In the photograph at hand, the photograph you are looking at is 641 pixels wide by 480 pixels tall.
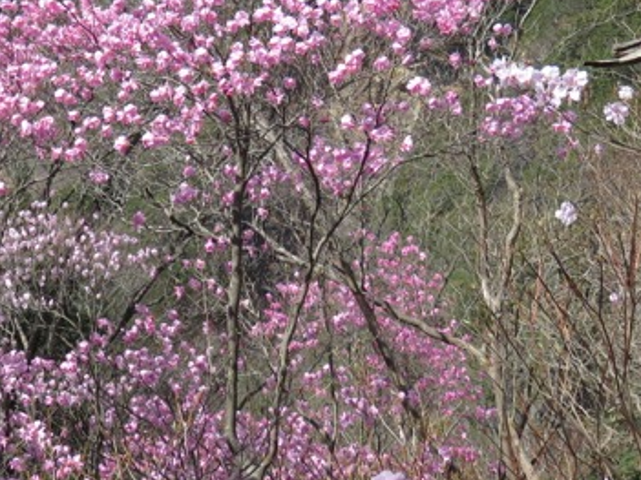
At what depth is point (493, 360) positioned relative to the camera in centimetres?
303

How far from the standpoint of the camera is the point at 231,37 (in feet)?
24.4

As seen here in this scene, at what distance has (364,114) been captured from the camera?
285 inches

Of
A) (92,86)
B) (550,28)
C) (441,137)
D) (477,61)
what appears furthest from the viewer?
(550,28)

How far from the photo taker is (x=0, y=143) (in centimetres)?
622

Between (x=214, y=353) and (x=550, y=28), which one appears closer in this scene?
(x=214, y=353)

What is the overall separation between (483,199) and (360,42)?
4.55m

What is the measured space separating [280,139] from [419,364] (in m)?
4.13

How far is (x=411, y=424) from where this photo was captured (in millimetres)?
4087

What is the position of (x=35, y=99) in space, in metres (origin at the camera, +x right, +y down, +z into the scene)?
(-2.04, -1.01, 7.62)

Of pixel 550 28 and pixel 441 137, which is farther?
pixel 550 28

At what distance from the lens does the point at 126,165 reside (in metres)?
9.09

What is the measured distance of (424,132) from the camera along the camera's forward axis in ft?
31.2

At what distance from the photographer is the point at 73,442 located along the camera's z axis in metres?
7.56

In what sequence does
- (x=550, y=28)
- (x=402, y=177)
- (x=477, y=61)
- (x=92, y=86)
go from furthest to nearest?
(x=550, y=28) > (x=402, y=177) > (x=92, y=86) > (x=477, y=61)

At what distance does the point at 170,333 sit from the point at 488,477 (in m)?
5.03

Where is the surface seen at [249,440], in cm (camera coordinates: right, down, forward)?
(-42, 115, 632)

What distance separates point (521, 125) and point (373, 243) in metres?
2.98

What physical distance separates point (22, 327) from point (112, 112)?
2830 mm

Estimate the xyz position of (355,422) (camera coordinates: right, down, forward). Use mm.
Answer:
(234, 1293, 7936)

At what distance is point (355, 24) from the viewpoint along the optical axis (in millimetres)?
7521

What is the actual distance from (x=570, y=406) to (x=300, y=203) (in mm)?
7099

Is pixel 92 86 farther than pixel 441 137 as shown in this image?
No
